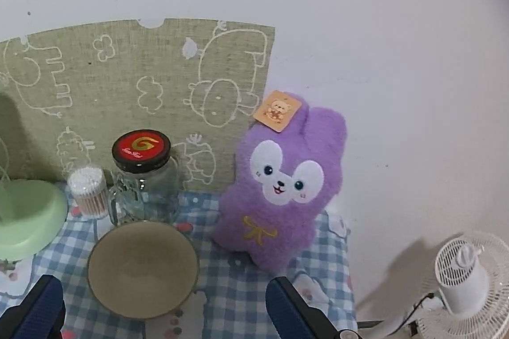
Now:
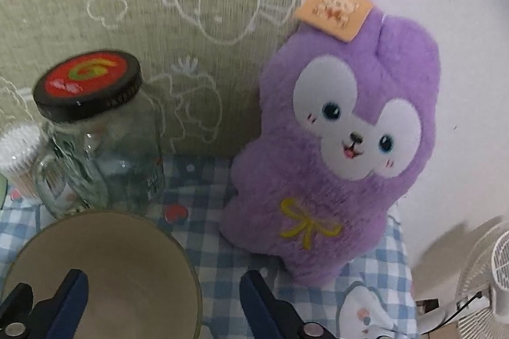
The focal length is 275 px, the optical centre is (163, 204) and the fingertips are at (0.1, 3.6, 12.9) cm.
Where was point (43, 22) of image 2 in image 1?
[108, 104]
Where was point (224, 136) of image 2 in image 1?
[217, 180]
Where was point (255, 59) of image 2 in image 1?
[235, 135]
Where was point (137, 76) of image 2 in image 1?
[169, 149]
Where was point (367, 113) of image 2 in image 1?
[288, 170]
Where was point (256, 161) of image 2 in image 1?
[231, 196]
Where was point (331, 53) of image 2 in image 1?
[270, 139]
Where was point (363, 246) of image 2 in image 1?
[295, 244]
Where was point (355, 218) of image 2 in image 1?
[284, 226]
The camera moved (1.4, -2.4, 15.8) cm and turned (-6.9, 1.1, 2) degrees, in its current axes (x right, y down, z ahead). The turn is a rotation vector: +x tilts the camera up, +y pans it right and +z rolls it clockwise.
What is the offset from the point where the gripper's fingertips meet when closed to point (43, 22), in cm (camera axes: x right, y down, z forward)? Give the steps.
Same point in image 1: (108, 104)
Lens distortion: too large to triangulate
Estimated depth ~ 17.8 cm
Right of the camera ~ -10.2 cm
Down from the camera ~ -15.4 cm
From the fingertips = (right, down, depth) - fingertips = (-10.2, -15.4, 17.8) - (0.1, 3.6, 12.9) = (-10.3, -19.0, 4.9) cm
Between the fingers? no
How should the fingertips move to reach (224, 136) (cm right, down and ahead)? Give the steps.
Same point in image 1: (217, 180)
Lens distortion: too large to triangulate
Estimated depth ~ 26.0 cm
Right of the camera ~ 6.0 cm
Down from the camera ~ -6.7 cm
From the fingertips = (right, down, depth) - fingertips = (6.0, -6.7, 26.0) - (0.1, 3.6, 12.9) = (5.9, -10.3, 13.1) cm
Between the fingers? no
